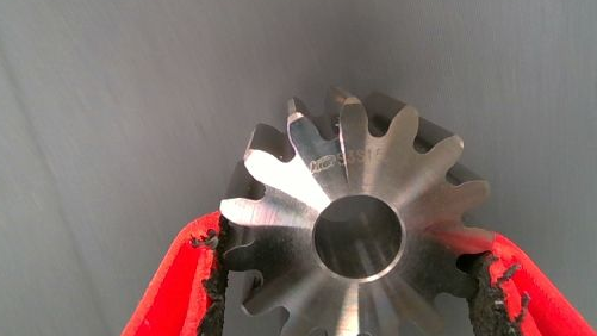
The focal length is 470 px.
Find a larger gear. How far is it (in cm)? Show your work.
Location: (354, 230)
Edges: (233, 180), (460, 271)
Size in pixels = sqrt((460 - 233)**2 + (271 - 180)**2) = 245 px
Real size ~ 4.4 cm
Depth = focal length * real size / size in pixels = 470 * 4.4 / 245 = 8.4 cm
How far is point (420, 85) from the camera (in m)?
0.146
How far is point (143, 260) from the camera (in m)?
0.149
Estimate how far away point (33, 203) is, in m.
0.142
